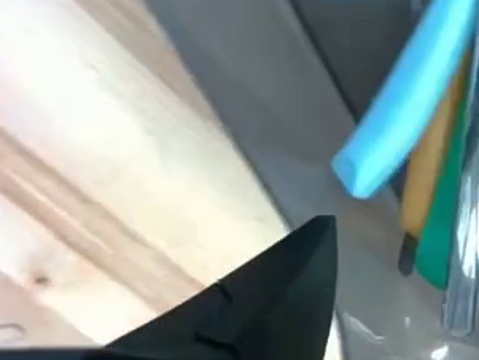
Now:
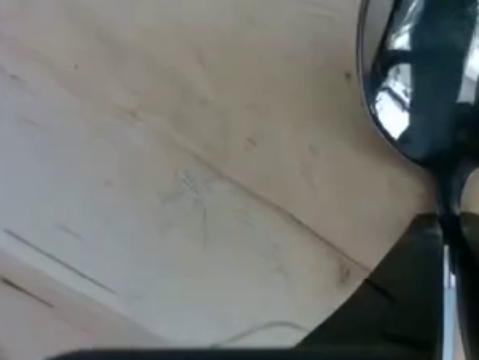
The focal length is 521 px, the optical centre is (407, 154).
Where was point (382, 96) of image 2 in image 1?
out of view
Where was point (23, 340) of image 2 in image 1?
out of view
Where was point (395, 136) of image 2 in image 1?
out of view
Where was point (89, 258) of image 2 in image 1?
out of view
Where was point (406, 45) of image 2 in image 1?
out of view
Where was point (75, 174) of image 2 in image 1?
out of view
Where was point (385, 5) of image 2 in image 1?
out of view
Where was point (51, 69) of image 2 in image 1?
out of view
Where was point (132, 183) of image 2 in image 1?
out of view
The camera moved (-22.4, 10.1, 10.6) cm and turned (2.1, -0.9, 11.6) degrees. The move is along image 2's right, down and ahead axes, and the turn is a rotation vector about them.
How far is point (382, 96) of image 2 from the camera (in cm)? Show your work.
Match in image 1: out of view, so can't triangulate
Depth: about 9.4 cm
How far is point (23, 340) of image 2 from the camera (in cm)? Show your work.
Match in image 1: out of view, so can't triangulate
Depth: about 12.4 cm
